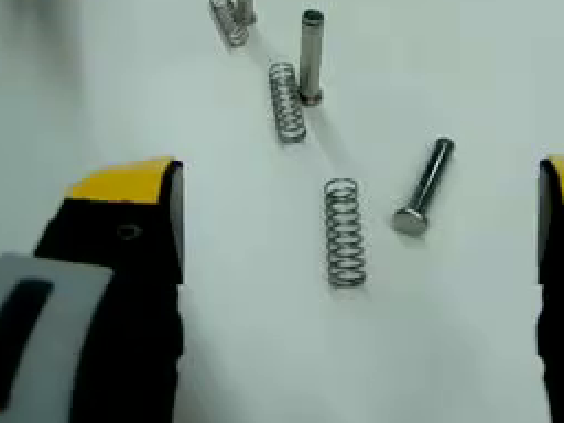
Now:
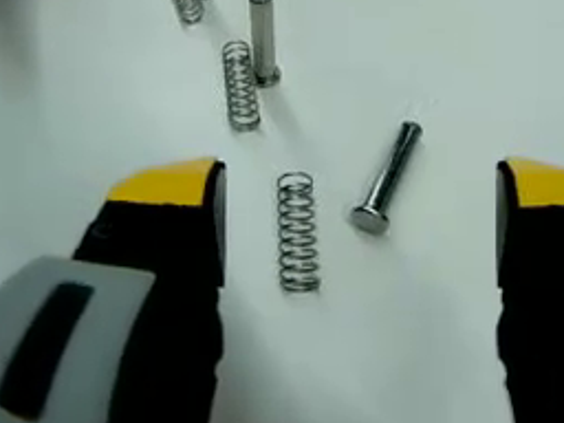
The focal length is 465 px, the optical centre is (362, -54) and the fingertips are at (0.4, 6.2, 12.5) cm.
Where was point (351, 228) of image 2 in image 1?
[392, 230]
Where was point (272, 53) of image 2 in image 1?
[317, 75]
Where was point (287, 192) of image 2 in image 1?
[333, 197]
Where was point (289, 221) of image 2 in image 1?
[336, 223]
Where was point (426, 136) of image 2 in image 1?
[457, 151]
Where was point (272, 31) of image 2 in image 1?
[319, 54]
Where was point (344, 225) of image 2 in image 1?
[386, 228]
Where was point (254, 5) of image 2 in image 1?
[306, 28]
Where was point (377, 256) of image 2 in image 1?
[415, 257]
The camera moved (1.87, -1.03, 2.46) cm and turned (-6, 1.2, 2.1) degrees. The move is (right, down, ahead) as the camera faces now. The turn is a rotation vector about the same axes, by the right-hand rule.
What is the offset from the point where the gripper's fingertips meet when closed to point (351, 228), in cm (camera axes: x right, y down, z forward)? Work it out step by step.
In image 1: (392, 230)
Lens distortion: noticeable, but triangulation still works here
With the camera's turn undone = (392, 230) rotated by (6, -1.2, -2.1) degrees = (390, 166)
Disparity in y = 166 - 228 = -62 px
Pixels from centre = 166 - (-54) = 220 px
Depth = (focal length * move down - pixels from centre * move ahead) / disparity = (465 * (-1.03) - 220 * 2.46) / (-62) = (-478.95 - 541.2) / (-62) = -1020.15 / (-62) = 16.5 cm
Right of the camera ~ -0.5 cm
Down from the camera ~ 11.5 cm
From the fingertips = (right, down, depth) - fingertips = (-0.5, 11.5, 16.5) - (0.4, 6.2, 12.5) = (-0.9, 5.3, 4.0) cm
Between the fingers? no
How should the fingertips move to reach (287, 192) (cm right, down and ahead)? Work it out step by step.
In image 1: (333, 197)
Lens distortion: noticeable, but triangulation still works here
With the camera's turn undone = (333, 197) rotated by (6, -1.2, -2.1) degrees = (333, 139)
Disparity in y = 139 - 192 = -53 px
Pixels from centre = 139 - (-54) = 193 px
Depth = (focal length * move down - pixels from centre * move ahead) / disparity = (465 * (-1.03) - 193 * 2.46) / (-53) = (-478.95 - 474.78) / (-53) = -953.73 / (-53) = 18.0 cm
Right of the camera ~ -3.3 cm
Down from the camera ~ 10.7 cm
From the fingertips = (right, down, depth) - fingertips = (-3.3, 10.7, 18.0) - (0.4, 6.2, 12.5) = (-3.7, 4.5, 5.5) cm
Between the fingers? no
